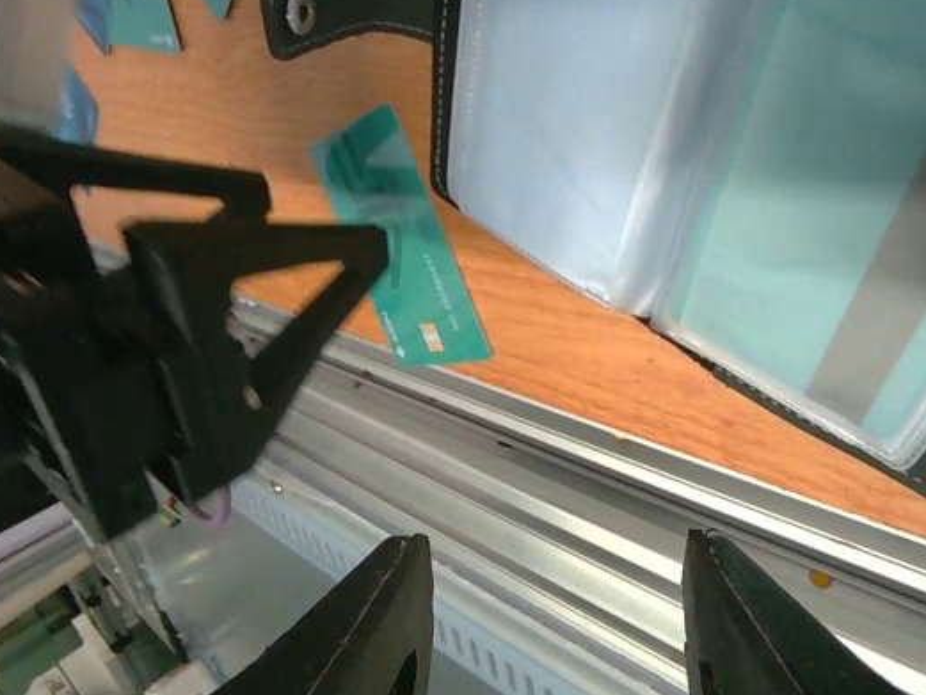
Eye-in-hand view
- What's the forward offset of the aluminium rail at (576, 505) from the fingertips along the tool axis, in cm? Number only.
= 11.5
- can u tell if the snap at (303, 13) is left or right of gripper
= left
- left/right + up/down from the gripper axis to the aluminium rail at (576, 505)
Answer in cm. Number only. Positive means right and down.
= 0.6, 8.6
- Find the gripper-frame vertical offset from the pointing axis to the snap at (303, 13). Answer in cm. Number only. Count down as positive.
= -6.7
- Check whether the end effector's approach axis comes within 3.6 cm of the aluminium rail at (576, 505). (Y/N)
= N
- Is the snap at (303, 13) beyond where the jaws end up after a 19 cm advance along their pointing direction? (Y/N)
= N
